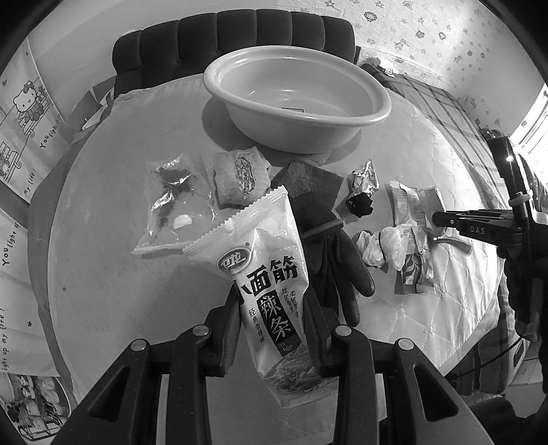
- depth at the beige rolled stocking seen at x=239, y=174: 21.6 centimetres
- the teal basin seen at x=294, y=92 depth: 33.9 centimetres
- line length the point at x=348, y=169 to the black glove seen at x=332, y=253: 14.8 centimetres
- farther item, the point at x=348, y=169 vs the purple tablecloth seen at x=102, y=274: the point at x=348, y=169
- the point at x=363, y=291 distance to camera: 18.5 centimetres
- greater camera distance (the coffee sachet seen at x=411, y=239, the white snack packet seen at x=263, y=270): the coffee sachet
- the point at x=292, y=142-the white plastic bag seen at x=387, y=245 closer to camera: the white plastic bag seen at x=387, y=245
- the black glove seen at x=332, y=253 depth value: 19.9 centimetres
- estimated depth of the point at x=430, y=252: 21.6 centimetres
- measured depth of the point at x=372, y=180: 25.1 centimetres
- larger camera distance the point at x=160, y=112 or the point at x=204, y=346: the point at x=160, y=112
